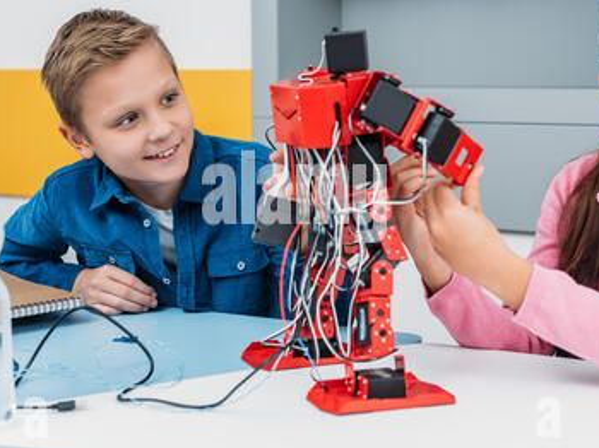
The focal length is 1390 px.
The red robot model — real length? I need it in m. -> 0.33 metres
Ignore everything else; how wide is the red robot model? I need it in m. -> 0.18 metres
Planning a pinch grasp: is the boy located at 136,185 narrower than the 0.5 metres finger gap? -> Yes
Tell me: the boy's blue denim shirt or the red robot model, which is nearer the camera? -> The red robot model
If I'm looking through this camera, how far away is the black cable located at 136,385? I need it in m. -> 1.24 metres
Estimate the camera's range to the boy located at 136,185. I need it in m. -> 1.65 metres
